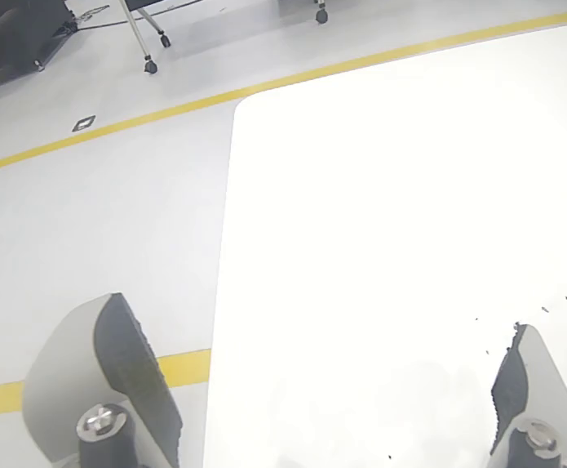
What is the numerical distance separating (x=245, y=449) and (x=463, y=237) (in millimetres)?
213

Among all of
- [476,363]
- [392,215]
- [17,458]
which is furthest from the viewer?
[17,458]

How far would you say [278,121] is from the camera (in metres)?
0.458

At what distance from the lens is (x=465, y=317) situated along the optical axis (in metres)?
0.239

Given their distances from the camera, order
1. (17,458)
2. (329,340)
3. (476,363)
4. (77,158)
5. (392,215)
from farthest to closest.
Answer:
(77,158) > (17,458) > (392,215) > (329,340) > (476,363)

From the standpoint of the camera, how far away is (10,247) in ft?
6.426

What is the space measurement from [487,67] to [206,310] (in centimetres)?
110.4

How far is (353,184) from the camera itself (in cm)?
35.7

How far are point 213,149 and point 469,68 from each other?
1662 mm

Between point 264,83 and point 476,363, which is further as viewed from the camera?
point 264,83

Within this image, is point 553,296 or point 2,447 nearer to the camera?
point 553,296

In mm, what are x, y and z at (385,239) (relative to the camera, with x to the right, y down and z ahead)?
(79, 4, 302)

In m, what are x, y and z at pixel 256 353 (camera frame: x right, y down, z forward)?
(-0.019, 0.082, 0.268)

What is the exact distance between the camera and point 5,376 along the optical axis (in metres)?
1.391

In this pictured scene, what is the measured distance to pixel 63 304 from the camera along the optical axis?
1.572 meters

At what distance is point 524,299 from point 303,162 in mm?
239

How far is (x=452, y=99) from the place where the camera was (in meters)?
0.404

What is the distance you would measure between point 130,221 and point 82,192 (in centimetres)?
46.2

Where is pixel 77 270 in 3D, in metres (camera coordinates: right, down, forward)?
(-0.840, 0.153, 1.681)

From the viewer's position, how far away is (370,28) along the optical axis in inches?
92.49

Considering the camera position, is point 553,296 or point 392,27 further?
point 392,27

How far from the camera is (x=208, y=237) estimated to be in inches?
62.06

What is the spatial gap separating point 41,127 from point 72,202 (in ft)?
3.653
